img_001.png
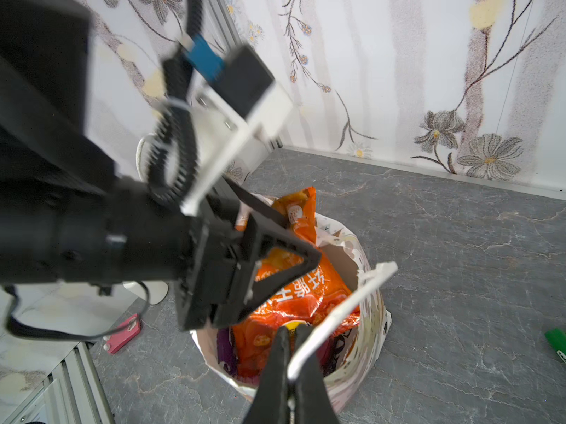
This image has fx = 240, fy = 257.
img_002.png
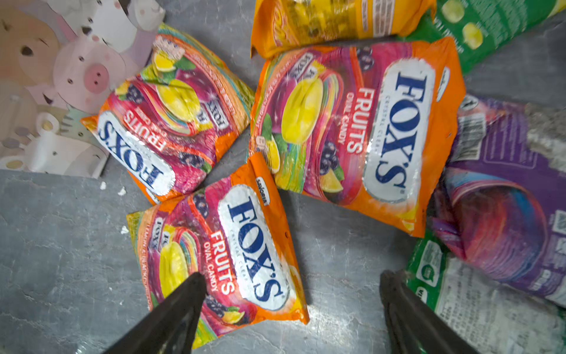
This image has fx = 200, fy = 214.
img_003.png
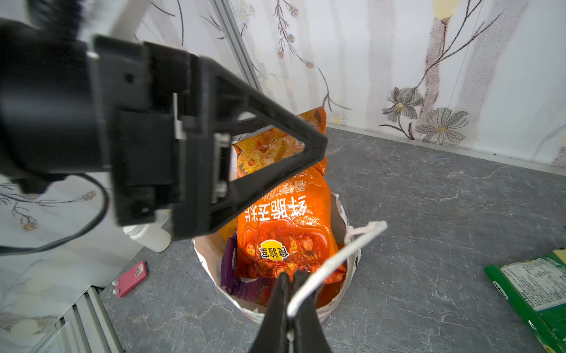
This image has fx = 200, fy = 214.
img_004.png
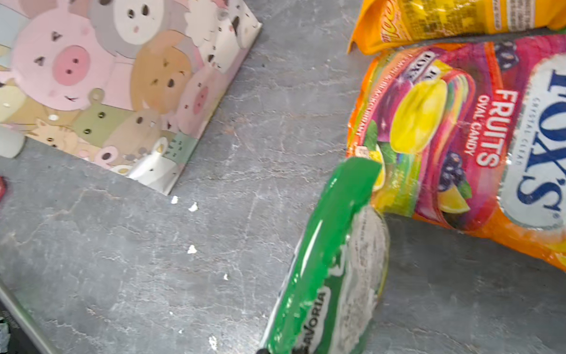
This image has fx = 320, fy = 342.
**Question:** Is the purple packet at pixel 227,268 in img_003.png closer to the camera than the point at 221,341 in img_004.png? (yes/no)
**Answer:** Yes.

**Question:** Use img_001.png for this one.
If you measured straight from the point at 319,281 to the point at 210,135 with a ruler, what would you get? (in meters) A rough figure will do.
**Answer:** Approx. 0.15 metres.

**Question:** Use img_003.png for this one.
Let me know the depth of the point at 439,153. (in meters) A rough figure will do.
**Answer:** Approx. 0.48 metres.

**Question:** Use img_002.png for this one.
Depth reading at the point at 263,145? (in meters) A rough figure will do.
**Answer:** Approx. 0.18 metres.

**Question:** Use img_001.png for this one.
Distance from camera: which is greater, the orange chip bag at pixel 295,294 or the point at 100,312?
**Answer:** The point at 100,312.

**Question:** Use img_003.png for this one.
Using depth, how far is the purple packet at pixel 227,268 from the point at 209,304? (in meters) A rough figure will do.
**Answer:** Approx. 0.30 metres.

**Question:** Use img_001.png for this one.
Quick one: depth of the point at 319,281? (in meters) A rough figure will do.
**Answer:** Approx. 0.22 metres.

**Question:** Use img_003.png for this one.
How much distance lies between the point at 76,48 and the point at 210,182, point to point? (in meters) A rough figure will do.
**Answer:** Approx. 0.07 metres.

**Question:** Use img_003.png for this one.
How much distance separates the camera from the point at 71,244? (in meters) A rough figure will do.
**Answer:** Approx. 0.47 metres.

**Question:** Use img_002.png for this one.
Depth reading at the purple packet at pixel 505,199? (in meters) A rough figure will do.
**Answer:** Approx. 0.12 metres.

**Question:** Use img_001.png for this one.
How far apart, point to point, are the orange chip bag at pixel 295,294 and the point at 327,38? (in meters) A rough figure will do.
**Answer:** Approx. 0.51 metres.

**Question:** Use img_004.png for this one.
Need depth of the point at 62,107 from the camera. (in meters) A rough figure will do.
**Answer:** Approx. 0.22 metres.

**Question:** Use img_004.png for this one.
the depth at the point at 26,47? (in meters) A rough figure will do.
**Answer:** Approx. 0.19 metres.

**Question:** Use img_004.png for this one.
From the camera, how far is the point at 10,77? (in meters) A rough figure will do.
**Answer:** Approx. 0.19 metres.

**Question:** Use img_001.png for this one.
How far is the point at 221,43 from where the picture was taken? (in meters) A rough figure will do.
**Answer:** Approx. 0.63 metres.

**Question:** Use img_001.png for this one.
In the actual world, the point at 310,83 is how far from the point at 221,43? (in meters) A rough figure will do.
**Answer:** Approx. 0.26 metres.

